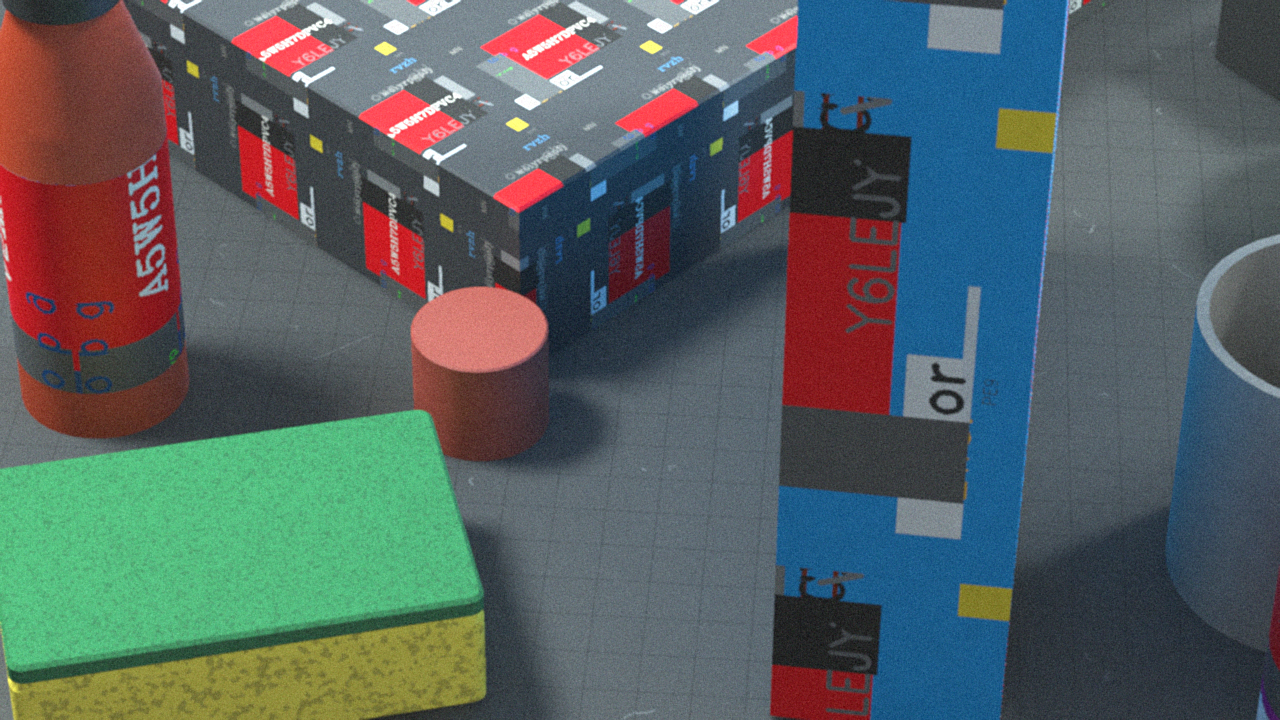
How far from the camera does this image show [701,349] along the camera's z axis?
3.244 feet

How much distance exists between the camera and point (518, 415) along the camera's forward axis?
94.6 centimetres

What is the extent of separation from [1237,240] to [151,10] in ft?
1.013

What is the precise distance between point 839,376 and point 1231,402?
0.356ft

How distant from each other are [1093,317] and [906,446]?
0.193 metres

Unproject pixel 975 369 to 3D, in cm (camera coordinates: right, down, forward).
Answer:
(7.3, 0.2, 80.5)

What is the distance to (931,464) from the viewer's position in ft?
2.701

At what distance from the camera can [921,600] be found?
2.786 feet

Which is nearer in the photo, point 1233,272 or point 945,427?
point 945,427

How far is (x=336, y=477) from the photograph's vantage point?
89.3 centimetres

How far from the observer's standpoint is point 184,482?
0.892 meters

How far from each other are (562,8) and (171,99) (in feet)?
0.379

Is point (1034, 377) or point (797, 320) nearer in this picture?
point (797, 320)

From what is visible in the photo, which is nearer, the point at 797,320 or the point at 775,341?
the point at 797,320

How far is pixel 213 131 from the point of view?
1.033 m

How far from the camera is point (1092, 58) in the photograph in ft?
3.602

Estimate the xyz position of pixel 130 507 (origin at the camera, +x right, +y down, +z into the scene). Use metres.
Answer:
(-0.122, 0.035, 0.884)
